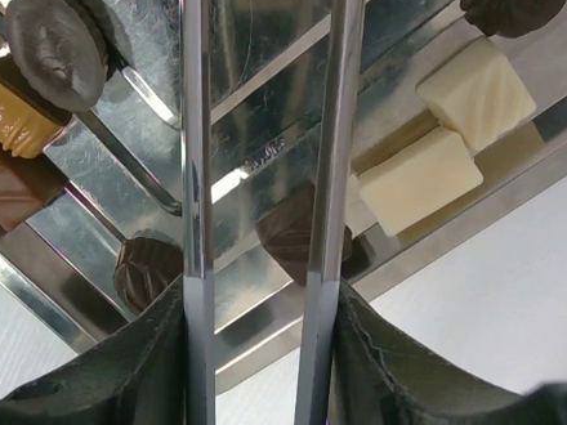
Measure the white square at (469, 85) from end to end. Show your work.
Actual span ≈ 2.9 cm
Endpoints: (449, 60), (507, 131)
Apparent span = √((507 - 449)² + (131 - 60)²) = 92 px
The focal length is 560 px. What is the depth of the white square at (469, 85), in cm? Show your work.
Depth = focal length · actual span / apparent span = 560 · 2.9 / 92 = 17.7 cm
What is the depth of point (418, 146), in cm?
18.1
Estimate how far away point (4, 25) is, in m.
0.159
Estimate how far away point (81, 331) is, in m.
0.210
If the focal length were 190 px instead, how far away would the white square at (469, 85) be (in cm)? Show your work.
Depth = focal length · actual span / apparent span = 190 · 2.9 / 92 = 6.0 cm
